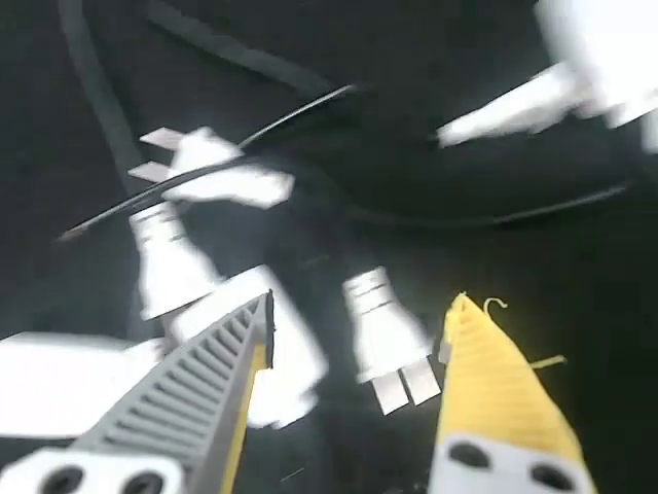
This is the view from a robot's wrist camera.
| depth to the loose plug at (386, 345) | 18.5 cm |
| depth to point (643, 248) | 18.5 cm |
| depth to point (89, 197) | 18.2 cm |
